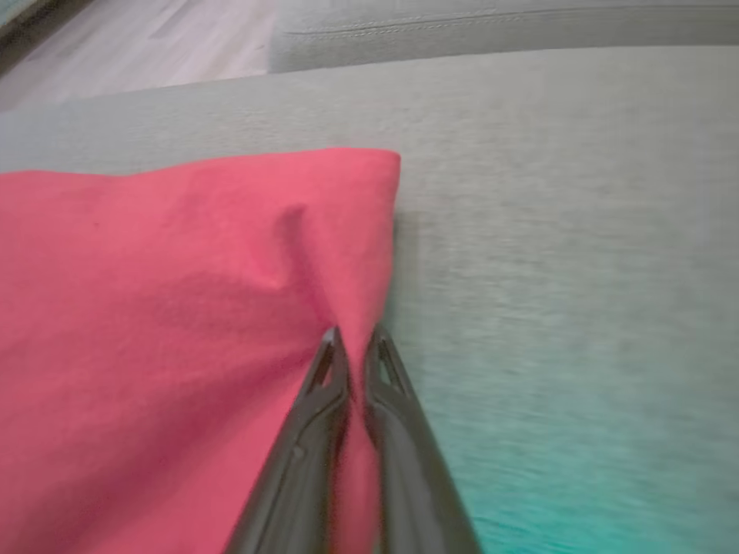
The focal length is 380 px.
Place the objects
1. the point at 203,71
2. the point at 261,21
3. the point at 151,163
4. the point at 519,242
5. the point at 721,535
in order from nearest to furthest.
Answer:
1. the point at 721,535
2. the point at 519,242
3. the point at 151,163
4. the point at 203,71
5. the point at 261,21

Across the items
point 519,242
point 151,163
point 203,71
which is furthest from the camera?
point 203,71

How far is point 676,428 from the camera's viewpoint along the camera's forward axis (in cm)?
9.1

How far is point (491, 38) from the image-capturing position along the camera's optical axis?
0.346 m

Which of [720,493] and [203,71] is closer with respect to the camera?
[720,493]

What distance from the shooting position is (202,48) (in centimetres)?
133.1

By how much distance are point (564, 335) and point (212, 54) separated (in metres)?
1.516

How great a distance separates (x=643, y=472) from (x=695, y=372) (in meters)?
0.031

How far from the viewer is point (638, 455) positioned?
8.9cm

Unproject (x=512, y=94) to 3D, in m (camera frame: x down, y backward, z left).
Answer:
(-0.090, -0.196, -0.070)

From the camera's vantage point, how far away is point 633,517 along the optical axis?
0.082m

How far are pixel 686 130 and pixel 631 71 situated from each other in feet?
0.176

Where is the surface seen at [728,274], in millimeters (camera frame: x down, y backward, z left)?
(-1, -114, -107)

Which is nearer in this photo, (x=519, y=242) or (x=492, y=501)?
(x=492, y=501)

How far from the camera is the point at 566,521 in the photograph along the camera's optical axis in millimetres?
84

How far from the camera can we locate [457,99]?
20.0 cm

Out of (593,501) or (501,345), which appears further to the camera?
(501,345)

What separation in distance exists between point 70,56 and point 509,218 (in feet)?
7.256

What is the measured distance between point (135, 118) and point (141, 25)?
1.890 m

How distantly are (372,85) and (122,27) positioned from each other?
82.82 inches

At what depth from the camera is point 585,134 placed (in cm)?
16.6

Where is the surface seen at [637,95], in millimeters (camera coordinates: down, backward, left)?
(-82, -179, -121)

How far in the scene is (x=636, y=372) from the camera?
0.331ft
